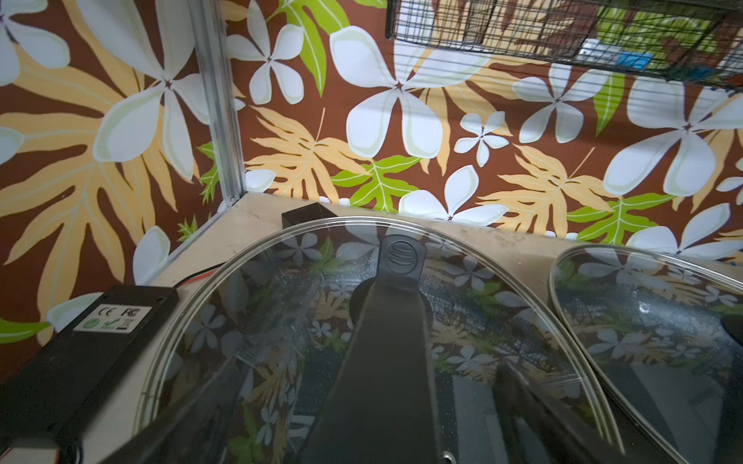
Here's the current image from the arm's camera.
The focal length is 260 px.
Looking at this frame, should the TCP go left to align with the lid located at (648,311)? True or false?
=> false
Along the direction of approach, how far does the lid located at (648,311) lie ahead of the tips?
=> Approximately 18.9 cm.
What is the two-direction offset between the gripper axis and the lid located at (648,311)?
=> Right by 36.0 cm / down by 15.3 cm.
